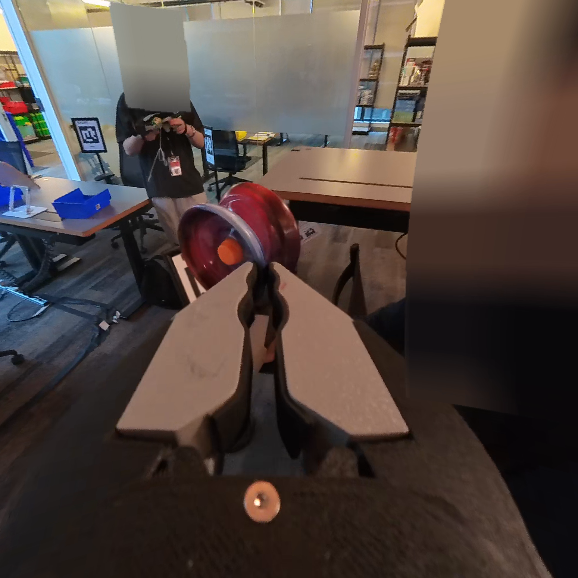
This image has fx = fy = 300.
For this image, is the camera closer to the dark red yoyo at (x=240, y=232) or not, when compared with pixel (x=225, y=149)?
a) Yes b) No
a
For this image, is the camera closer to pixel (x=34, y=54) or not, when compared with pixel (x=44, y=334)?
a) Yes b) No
b
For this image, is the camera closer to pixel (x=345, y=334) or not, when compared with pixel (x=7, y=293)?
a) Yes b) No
a
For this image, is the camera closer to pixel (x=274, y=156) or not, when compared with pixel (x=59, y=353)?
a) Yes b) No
b
